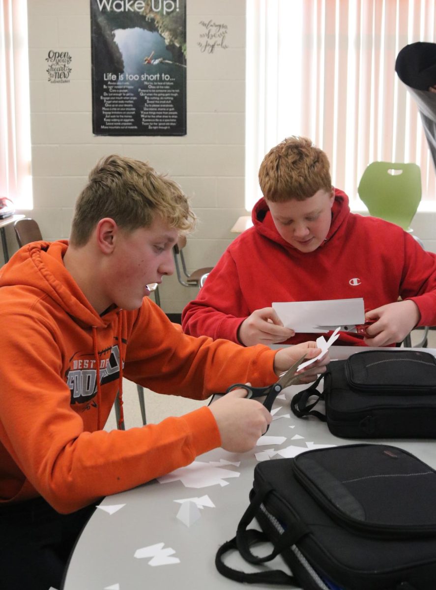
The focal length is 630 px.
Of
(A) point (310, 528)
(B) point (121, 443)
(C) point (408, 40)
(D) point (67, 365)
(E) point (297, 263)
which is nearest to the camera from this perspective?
(A) point (310, 528)

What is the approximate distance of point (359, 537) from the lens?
0.67 metres

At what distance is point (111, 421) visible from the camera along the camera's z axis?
304cm

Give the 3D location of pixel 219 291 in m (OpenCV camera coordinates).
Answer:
(0.01, -0.01, 1.84)

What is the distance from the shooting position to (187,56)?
4.50m

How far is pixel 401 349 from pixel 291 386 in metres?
0.27

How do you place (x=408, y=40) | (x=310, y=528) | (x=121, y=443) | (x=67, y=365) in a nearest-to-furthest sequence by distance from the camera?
(x=310, y=528), (x=121, y=443), (x=67, y=365), (x=408, y=40)

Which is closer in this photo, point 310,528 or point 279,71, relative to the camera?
point 310,528

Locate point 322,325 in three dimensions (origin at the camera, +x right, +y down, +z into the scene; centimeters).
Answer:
(25, 7, 151)

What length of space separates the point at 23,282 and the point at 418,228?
13.1 ft

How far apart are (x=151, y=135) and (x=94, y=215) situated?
357 centimetres

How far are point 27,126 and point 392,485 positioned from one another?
14.9 ft

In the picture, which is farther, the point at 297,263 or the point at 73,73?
the point at 73,73

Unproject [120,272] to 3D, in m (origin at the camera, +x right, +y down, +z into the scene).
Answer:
(-0.18, -0.04, 1.18)

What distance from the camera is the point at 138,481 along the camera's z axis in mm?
906

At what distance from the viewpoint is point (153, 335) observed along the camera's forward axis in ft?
4.66

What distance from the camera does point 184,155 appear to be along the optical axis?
4629mm

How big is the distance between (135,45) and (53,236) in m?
1.52

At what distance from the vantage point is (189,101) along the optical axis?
4559 mm

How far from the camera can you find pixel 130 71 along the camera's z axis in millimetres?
4547

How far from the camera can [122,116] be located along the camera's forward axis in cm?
461

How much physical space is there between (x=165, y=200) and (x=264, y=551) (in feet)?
2.25

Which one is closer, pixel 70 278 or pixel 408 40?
pixel 70 278
